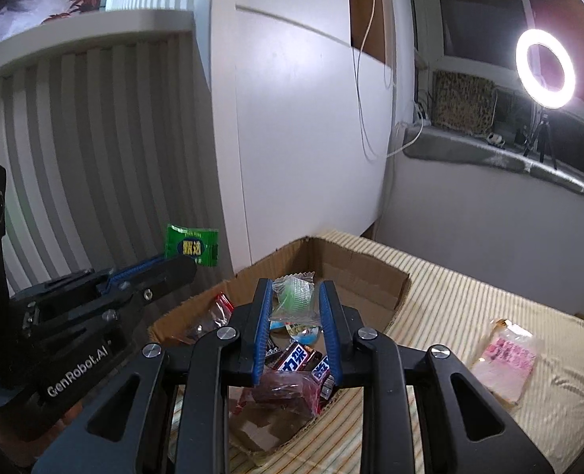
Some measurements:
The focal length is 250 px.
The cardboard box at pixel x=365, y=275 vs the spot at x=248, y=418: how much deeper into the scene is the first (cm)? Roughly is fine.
14 cm

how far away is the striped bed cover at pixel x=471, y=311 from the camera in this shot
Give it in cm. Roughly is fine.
27 cm

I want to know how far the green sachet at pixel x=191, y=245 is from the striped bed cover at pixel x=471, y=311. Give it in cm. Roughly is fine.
36 cm

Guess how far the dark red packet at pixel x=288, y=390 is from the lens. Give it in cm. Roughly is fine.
16 cm

